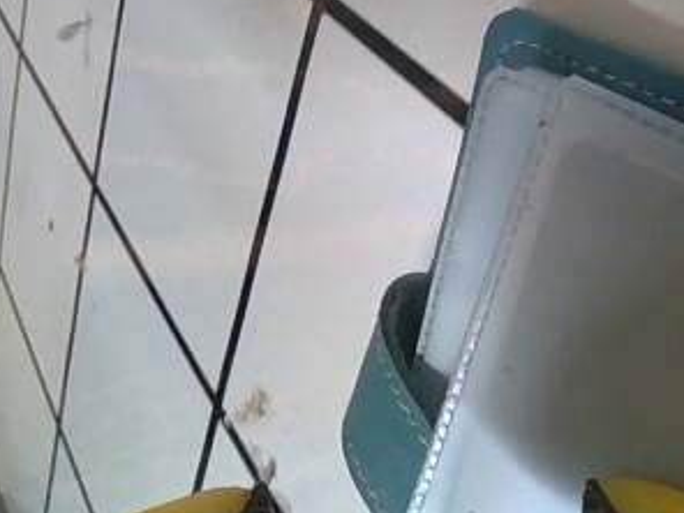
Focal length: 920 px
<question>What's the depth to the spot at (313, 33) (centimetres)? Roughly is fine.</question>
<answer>~17 centimetres.</answer>
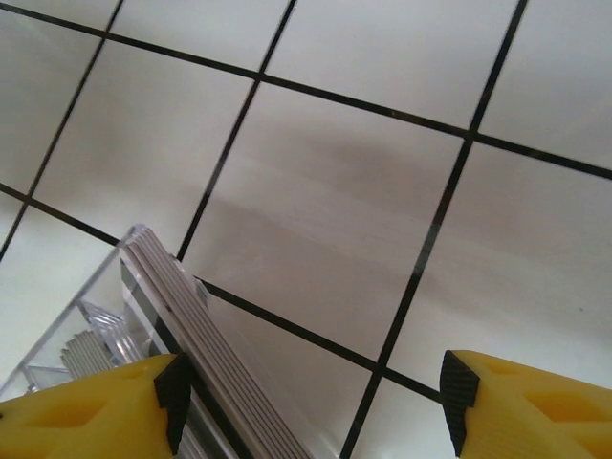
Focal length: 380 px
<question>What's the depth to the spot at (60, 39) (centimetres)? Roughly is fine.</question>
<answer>~22 centimetres.</answer>
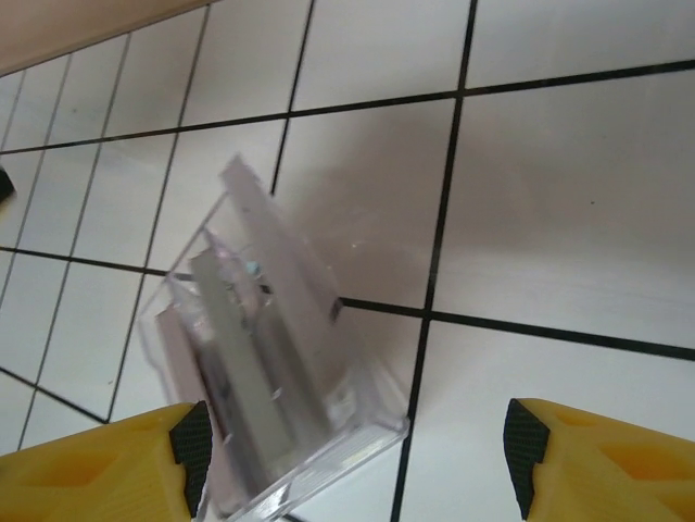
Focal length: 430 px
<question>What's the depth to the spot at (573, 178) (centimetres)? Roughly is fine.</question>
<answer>~16 centimetres.</answer>
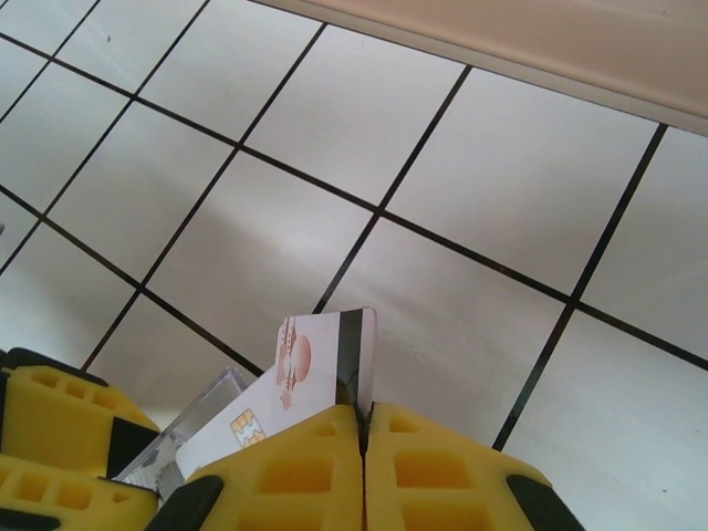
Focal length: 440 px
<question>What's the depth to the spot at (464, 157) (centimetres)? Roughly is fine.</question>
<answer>~22 centimetres.</answer>
